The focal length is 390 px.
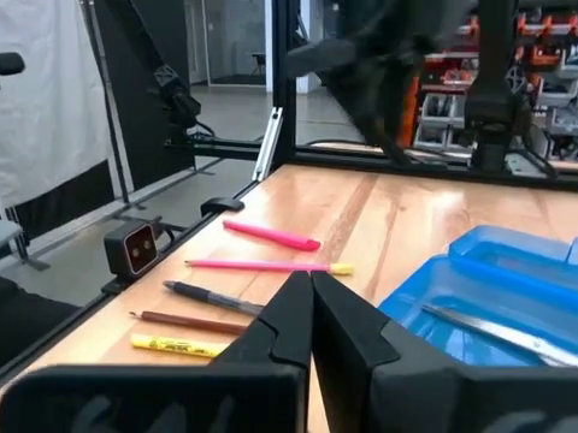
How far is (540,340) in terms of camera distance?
0.31 meters

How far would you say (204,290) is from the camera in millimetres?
361

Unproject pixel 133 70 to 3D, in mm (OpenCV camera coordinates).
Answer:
(-951, -891, 2318)

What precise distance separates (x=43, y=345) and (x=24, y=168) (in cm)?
187.1

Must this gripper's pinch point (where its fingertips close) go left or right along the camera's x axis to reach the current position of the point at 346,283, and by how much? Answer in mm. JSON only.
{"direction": "right", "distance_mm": 50}

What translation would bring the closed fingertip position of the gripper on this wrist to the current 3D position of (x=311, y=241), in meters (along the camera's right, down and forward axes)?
(0.020, 0.010, 0.344)

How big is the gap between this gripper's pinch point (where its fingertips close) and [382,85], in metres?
0.28

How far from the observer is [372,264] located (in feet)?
1.38

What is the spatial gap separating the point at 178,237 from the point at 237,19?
4522 mm

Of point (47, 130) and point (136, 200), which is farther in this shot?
point (136, 200)

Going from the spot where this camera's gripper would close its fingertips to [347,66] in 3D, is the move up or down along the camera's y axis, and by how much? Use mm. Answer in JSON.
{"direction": "up", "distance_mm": 137}

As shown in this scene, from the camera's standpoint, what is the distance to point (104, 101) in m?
2.17

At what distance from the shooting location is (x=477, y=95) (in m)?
0.60

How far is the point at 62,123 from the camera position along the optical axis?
1.94m

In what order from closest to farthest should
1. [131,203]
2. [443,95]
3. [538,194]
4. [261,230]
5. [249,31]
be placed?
[261,230] → [538,194] → [443,95] → [131,203] → [249,31]

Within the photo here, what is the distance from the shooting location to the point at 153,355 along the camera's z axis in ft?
0.97

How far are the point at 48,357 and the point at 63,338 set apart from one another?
0.02 m

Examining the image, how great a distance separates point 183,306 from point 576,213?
0.52 metres

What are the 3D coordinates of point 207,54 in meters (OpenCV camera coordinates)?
(-0.978, -1.937, 4.606)

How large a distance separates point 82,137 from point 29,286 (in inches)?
33.59

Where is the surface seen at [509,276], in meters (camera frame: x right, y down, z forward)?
(0.198, 0.054, 0.359)

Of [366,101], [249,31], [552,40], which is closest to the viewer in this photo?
[366,101]

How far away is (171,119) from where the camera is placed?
0.77m

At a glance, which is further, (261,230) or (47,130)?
(47,130)

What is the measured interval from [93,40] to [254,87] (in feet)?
8.44

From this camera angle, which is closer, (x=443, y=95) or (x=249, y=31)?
(x=443, y=95)

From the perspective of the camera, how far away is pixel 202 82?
4643 mm
